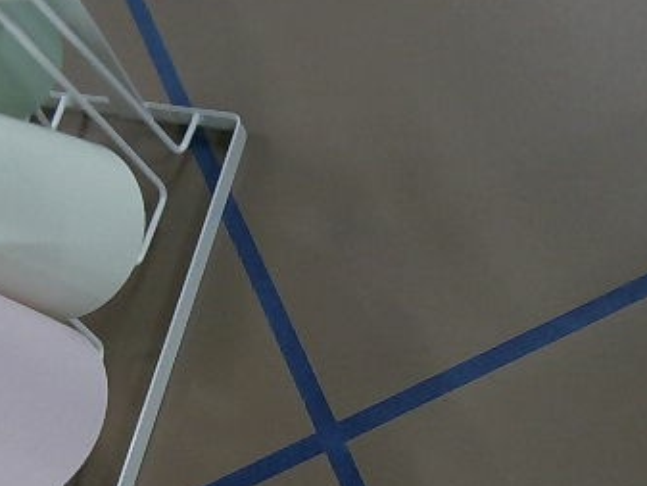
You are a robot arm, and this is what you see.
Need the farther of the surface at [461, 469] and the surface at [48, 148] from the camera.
The surface at [461, 469].

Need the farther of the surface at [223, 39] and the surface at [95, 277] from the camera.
The surface at [223, 39].

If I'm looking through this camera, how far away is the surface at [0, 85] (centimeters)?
37.4 cm.

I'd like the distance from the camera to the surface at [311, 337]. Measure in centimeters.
42.0 cm.

